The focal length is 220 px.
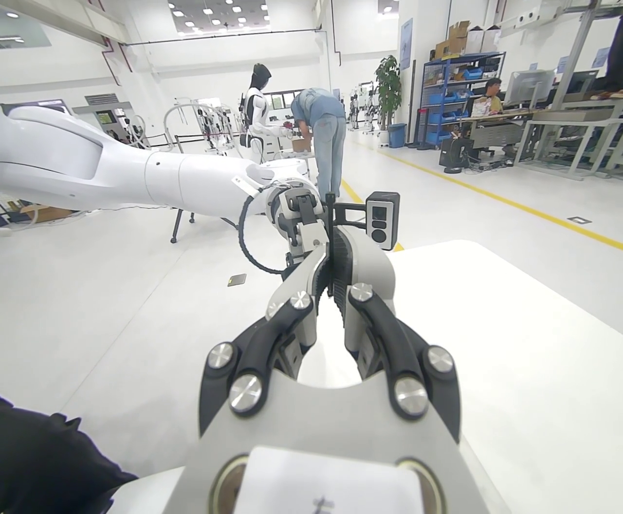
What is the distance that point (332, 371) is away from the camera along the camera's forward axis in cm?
36.5

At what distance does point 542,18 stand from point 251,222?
5918 mm

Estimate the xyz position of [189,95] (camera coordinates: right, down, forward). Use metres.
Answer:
(-3.496, -3.597, 5.385)

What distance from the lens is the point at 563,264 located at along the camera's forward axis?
58.12 inches

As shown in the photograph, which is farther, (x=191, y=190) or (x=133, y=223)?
(x=133, y=223)

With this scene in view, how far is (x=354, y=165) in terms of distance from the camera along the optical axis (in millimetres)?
4251

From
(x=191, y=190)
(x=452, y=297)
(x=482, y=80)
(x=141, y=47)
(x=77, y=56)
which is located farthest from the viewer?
(x=141, y=47)

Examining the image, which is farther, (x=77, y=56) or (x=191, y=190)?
(x=77, y=56)

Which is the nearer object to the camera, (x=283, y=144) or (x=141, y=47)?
(x=283, y=144)

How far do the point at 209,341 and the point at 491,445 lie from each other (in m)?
1.319

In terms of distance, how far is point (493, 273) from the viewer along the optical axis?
1.733 feet

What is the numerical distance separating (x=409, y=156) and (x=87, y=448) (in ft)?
16.090

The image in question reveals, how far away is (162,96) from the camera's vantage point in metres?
5.339

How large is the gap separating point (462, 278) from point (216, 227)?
2.587 metres

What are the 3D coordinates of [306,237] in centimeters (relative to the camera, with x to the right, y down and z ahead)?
(-1.8, -0.2, 16.9)

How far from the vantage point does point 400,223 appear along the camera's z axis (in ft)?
7.111

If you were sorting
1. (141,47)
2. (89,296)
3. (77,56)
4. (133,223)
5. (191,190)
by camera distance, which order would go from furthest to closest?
(141,47) → (77,56) → (133,223) → (89,296) → (191,190)

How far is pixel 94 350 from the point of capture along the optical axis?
1228 millimetres

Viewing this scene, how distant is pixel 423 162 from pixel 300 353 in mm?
4489

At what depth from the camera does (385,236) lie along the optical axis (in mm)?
255

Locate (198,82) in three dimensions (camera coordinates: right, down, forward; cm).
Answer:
(-323.8, -388.7, 531.9)

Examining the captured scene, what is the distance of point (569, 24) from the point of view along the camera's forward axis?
10.947 feet

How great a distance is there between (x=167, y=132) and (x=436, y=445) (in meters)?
6.937
